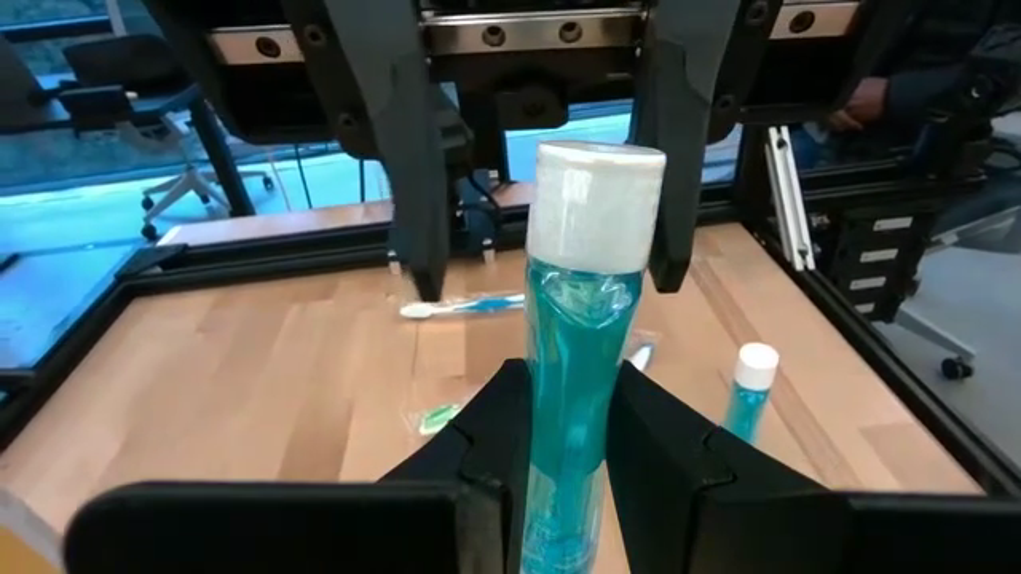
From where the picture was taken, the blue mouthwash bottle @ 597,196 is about 3.3 inches away.
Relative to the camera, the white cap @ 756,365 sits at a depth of 12.2 inches.
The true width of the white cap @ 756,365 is 0.9 inches.
